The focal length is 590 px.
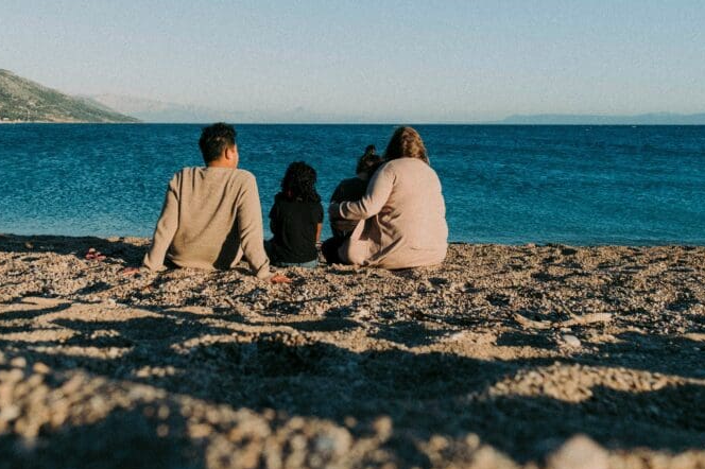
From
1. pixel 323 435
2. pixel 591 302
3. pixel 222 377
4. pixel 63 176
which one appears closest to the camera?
pixel 323 435

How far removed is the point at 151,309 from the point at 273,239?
2.98 meters

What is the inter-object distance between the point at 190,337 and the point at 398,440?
198 centimetres

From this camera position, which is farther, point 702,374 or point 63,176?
point 63,176

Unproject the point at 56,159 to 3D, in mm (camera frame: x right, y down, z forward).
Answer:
(-17057, -4304, 32756)

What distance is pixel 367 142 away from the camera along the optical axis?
58.6 m

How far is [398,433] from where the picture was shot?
1.90 metres

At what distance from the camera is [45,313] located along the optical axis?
4273 millimetres

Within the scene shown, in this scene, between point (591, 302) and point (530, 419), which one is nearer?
point (530, 419)

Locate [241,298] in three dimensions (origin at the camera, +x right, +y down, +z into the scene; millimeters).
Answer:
(-1036, 587, 5475)

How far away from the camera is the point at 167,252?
6612 millimetres

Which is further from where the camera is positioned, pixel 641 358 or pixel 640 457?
pixel 641 358

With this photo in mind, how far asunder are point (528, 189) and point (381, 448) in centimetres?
2274

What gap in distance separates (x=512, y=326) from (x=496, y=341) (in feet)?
2.64

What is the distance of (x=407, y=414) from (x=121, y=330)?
2326mm

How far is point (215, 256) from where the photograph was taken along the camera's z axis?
21.3 feet

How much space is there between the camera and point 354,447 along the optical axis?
1.75 meters

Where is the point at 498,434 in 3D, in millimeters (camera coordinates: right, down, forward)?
(473, 653, 2048)

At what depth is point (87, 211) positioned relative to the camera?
54.0ft

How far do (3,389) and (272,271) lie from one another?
15.7ft

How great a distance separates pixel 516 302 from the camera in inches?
233

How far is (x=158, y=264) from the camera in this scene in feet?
20.4

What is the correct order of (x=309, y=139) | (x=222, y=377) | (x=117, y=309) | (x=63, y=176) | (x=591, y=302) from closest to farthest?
(x=222, y=377) → (x=117, y=309) → (x=591, y=302) → (x=63, y=176) → (x=309, y=139)
